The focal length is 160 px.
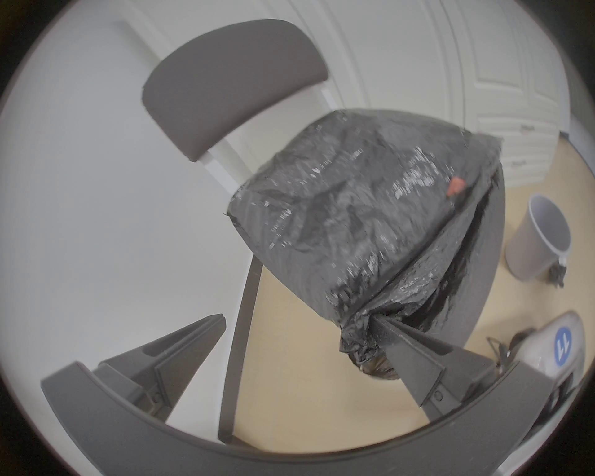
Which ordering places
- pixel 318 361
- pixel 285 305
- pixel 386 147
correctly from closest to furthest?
pixel 386 147 → pixel 318 361 → pixel 285 305

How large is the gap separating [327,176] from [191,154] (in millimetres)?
230

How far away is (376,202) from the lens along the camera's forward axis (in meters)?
0.17

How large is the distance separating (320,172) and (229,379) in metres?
0.80

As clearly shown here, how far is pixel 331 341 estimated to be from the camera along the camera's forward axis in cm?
51.3

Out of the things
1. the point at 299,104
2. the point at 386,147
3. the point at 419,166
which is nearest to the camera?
the point at 419,166

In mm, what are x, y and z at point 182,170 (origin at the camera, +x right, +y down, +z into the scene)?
(-423, -250, 486)

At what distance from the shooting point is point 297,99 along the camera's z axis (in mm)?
361

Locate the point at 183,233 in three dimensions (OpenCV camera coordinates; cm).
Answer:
(-40.8, -2.0, 50.2)

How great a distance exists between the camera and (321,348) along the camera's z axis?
1.677 ft

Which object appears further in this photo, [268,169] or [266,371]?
[266,371]

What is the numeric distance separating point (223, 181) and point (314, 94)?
33.7 cm

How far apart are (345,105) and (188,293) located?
30.61 inches

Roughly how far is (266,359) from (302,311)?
0.26 metres

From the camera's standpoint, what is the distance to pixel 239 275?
71.6 cm

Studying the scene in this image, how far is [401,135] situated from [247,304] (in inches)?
32.06

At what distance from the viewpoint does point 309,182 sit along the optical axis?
0.745 ft

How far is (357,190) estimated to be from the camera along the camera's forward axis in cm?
19.2

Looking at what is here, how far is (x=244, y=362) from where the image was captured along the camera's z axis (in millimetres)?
589

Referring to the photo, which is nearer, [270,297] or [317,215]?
[317,215]

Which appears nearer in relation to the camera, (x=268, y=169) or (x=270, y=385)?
(x=268, y=169)

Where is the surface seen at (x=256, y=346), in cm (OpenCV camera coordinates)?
(-18.3, 47.9, 61.9)

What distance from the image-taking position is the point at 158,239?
0.41 m
